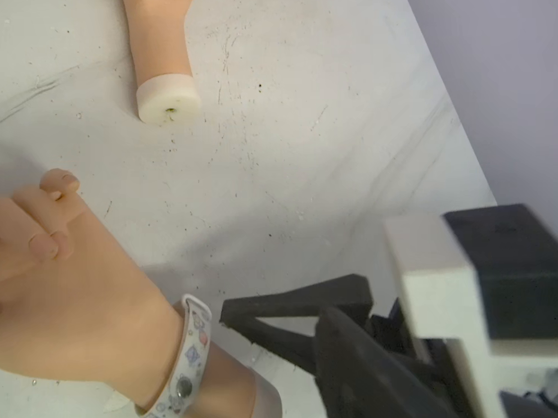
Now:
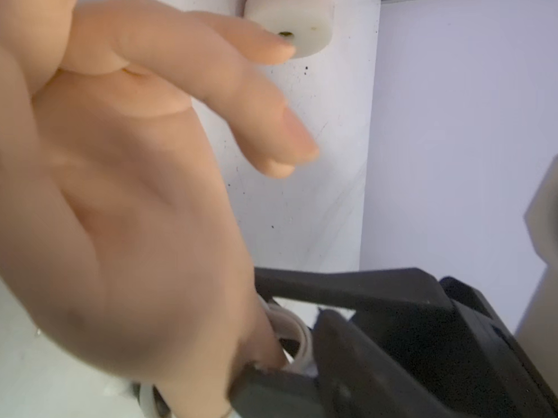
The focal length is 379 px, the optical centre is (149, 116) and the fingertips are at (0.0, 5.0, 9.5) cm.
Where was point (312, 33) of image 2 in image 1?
[181, 103]
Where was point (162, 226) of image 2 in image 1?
[45, 296]
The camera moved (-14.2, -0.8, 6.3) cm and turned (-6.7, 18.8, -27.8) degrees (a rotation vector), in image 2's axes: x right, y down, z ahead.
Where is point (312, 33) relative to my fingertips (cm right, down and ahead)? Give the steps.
Match in image 1: (181, 103)
Lens distortion: small
Corrected for the turn = (181, 103) rotated by (6.7, -18.8, 27.8) degrees = (73, 45)
Shift in x = 73 - 312 = -239 px
Pixels from centre = 73 - 149 = -76 px
Depth = (focal length * move right - pixels from centre * move ahead) / shift = (379 * (-14.2) - (-76) * 6.3) / (-239) = (-5381.8 - (-478.8)) / (-239) = -4903 / (-239) = 20.5 cm
Right of the camera ≈ 8.8 cm
Down from the camera ≈ -4.2 cm
Offset = (right, down, depth) - fingertips = (8.8, -4.2, 20.5) - (0.0, 5.0, 9.5) = (8.8, -9.2, 11.0) cm
Between the fingers? no
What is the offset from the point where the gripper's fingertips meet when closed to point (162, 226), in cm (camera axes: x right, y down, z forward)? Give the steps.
Match in image 1: (45, 296)
Lens distortion: small
Corrected for the turn = (45, 296) rotated by (6.7, -18.8, 27.8) degrees = (-174, 164)
Shift in x = -174 - 162 = -336 px
Pixels from centre = -174 - 149 = -323 px
Depth = (focal length * move right - pixels from centre * move ahead) / shift = (379 * (-14.2) - (-323) * 6.3) / (-336) = (-5381.8 - (-2034.9)) / (-336) = -3346.9 / (-336) = 10.0 cm
Right of the camera ≈ 0.3 cm
Down from the camera ≈ 2.7 cm
Offset = (right, down, depth) - fingertips = (0.3, 2.7, 10.0) - (0.0, 5.0, 9.5) = (0.3, -2.3, 0.5) cm
Between the fingers? no
